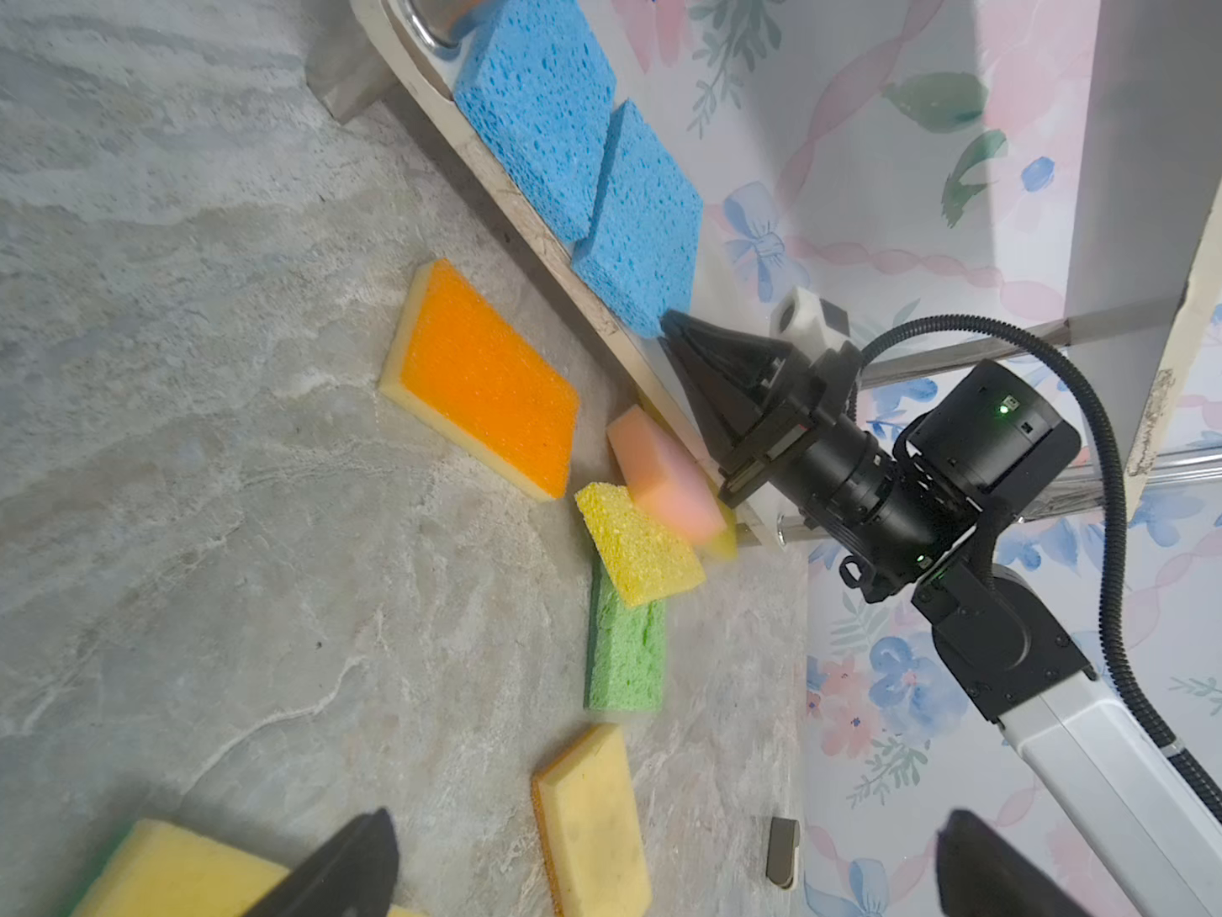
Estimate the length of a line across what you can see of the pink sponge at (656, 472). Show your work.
Real size ≈ 11.6 cm
Opposite edges: (615, 421), (710, 539)
Size in pixels = √((710 - 615)² + (539 - 421)²) = 151 px
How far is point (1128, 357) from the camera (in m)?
0.361
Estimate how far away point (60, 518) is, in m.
0.163
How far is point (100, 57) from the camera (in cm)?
18.3
